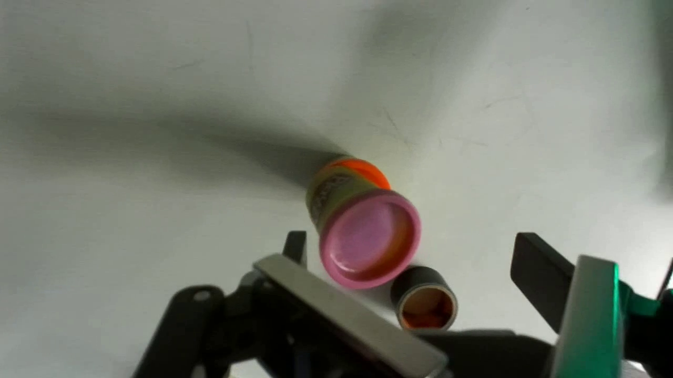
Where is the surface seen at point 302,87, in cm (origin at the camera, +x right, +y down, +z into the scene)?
(-2.4, -7.0, 26.3)

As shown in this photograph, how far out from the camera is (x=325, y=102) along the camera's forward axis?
0.27m

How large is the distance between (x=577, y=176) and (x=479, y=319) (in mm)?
136

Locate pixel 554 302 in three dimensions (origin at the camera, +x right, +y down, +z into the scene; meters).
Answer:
(0.070, 0.036, 0.124)

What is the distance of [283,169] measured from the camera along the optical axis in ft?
0.91

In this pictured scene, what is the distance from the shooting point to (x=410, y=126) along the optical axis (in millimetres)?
273

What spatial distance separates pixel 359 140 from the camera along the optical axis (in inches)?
10.79

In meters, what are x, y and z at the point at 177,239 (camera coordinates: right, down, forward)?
(-0.119, 0.036, 0.287)

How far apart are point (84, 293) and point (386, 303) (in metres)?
0.23

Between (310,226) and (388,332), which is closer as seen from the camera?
(388,332)

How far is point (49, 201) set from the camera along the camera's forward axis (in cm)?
27.6

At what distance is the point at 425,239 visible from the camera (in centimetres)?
29.5

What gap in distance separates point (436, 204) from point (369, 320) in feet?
0.70

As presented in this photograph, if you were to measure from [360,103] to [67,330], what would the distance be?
0.29 meters

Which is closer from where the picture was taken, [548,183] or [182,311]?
[182,311]

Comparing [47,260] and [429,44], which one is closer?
[429,44]

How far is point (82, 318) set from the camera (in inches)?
11.83

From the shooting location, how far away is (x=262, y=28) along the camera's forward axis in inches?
9.93

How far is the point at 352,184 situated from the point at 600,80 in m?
0.20

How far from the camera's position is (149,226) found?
0.28 meters

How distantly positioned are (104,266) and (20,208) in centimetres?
7.0

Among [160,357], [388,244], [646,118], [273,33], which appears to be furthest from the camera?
[646,118]

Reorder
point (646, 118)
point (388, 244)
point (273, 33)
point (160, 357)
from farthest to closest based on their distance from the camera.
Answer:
1. point (646, 118)
2. point (273, 33)
3. point (388, 244)
4. point (160, 357)
